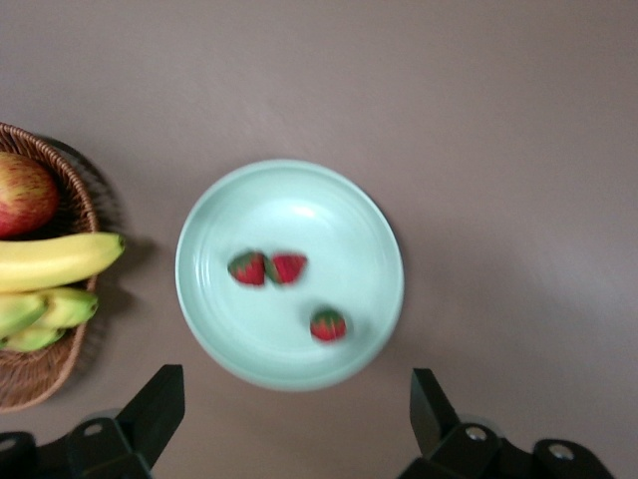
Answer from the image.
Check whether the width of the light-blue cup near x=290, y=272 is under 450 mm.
no light-blue cup in view
is there a plate here
yes
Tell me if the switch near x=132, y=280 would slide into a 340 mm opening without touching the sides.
switch not found
Where in the image do you see the apple, and how far from the camera (in mm)?
x=22, y=193, 305 mm
